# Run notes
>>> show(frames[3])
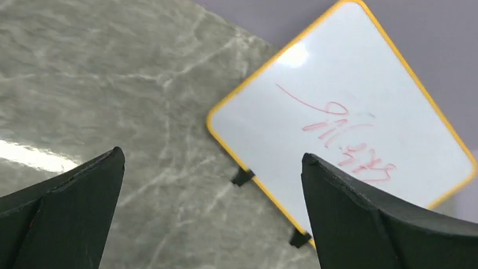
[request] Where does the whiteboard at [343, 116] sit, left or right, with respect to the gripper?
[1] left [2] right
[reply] [2]
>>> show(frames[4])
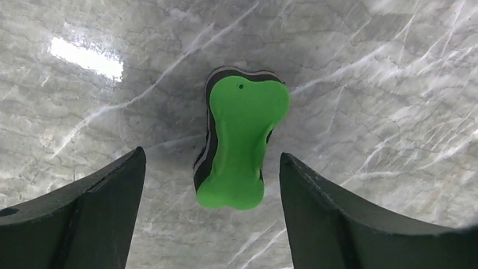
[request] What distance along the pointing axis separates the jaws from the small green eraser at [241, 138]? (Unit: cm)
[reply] 0.5 cm.
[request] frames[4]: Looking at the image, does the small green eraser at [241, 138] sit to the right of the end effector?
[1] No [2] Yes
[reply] [2]
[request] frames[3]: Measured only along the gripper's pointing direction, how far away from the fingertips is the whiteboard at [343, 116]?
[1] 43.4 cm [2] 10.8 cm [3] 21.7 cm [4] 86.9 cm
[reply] [3]
